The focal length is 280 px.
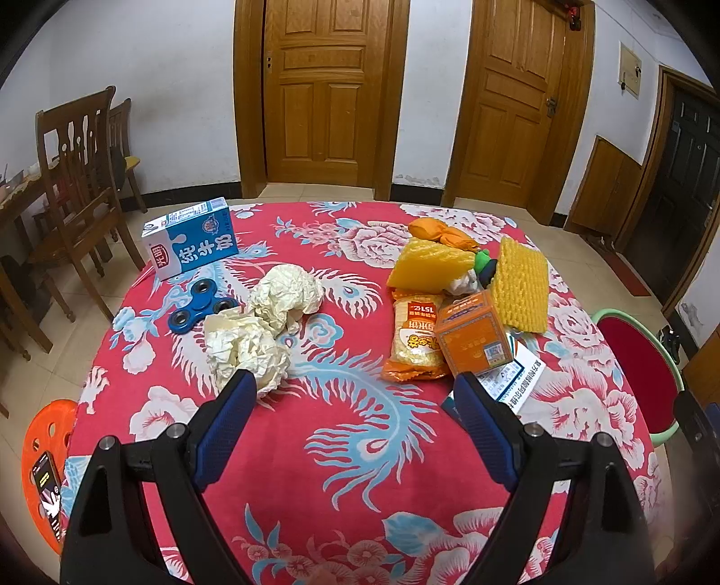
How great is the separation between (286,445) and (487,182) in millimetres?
2192

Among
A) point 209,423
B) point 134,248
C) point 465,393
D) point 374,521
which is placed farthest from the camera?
point 134,248

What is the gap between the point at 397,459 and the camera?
15.7 cm

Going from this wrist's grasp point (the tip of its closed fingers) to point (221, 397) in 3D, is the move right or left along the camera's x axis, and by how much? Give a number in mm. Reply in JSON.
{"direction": "left", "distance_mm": 49}

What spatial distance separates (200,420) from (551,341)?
0.297 meters

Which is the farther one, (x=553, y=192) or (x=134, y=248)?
(x=553, y=192)

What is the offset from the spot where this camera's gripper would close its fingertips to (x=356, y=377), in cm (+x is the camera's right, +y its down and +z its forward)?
(0.0, 2.6, 7.3)

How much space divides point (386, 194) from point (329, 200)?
0.371 meters

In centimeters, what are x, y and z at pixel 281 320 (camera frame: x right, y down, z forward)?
(-6.0, 1.8, 21.6)

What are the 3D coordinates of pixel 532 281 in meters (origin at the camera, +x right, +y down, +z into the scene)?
(0.163, -0.015, 0.220)

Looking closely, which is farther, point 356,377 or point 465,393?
point 356,377

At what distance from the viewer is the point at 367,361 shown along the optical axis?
0.214 metres

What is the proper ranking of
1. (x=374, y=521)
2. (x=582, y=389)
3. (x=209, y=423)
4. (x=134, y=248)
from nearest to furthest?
(x=209, y=423), (x=374, y=521), (x=582, y=389), (x=134, y=248)

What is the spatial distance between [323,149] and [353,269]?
173.2 centimetres

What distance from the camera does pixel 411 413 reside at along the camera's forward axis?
182 mm

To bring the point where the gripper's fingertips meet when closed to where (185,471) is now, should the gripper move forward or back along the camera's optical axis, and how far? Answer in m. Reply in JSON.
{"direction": "back", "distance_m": 0.079}

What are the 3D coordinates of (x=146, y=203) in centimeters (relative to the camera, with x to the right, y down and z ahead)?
(-165.1, -74.3, 162.4)

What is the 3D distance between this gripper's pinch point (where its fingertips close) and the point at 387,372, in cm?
7.0

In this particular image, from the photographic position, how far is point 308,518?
0.413ft

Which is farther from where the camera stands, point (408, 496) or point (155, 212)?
point (155, 212)

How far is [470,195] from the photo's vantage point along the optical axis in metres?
1.900

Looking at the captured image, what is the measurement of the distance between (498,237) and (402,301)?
0.816 ft

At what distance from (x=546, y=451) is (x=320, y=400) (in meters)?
0.157

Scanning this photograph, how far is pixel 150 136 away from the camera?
126.7 cm

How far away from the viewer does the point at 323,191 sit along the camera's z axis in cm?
179.1

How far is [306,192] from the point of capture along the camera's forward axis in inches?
69.36

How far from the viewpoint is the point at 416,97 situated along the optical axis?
1253 millimetres
